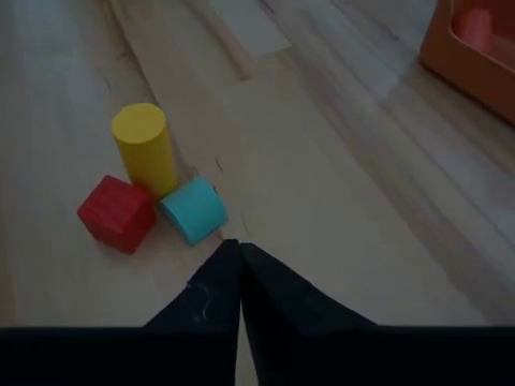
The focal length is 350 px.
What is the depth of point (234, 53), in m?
0.31
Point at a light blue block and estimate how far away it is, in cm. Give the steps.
Pixel: (192, 209)
Opposite edges: (178, 188), (211, 233)
Apparent size = sqrt((211 - 178)**2 + (233 - 188)**2) = 56 px
Real size ~ 3.4 cm
Distance from the camera = focal length * real size / apparent size = 350 * 3.4 / 56 = 21.2 cm
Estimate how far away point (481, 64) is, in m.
0.25
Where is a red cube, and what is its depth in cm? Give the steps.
Pixel: (118, 212)
Opposite edges: (90, 193), (147, 233)
Apparent size = sqrt((147 - 90)**2 + (233 - 193)**2) = 70 px
Real size ~ 4.1 cm
Distance from the camera = focal length * real size / apparent size = 350 * 4.1 / 70 = 20.5 cm
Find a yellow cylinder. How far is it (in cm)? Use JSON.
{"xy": [144, 145], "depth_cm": 18.1}
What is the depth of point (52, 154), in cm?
25.4
